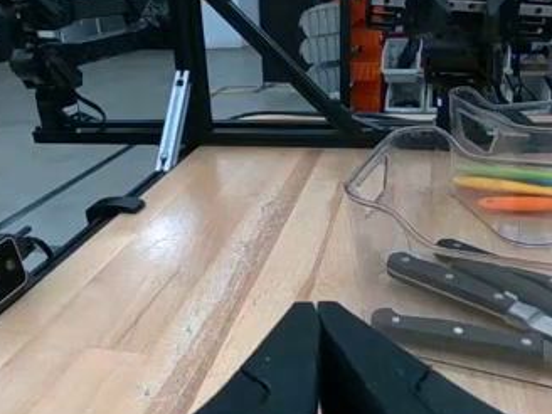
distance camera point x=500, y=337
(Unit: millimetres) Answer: 327
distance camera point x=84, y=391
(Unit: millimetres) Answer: 296
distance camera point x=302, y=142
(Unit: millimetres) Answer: 707
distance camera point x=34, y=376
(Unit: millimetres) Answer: 308
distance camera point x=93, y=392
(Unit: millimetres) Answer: 294
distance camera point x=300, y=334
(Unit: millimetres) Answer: 87
